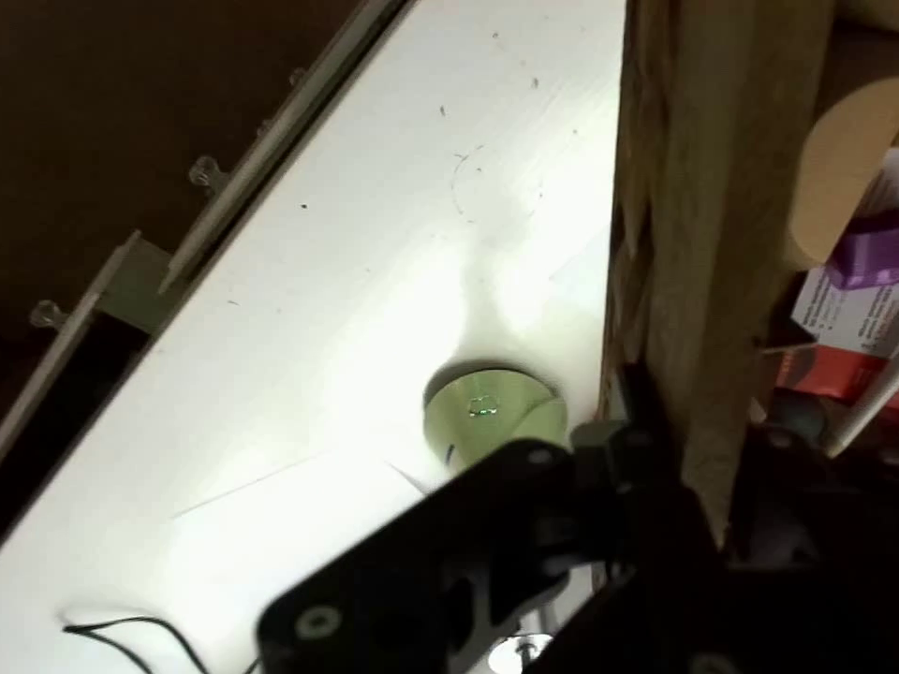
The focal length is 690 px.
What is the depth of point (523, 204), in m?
0.57
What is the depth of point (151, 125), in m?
1.35
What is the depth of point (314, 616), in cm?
8.4
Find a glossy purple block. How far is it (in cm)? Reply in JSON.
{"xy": [876, 258], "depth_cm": 20.7}
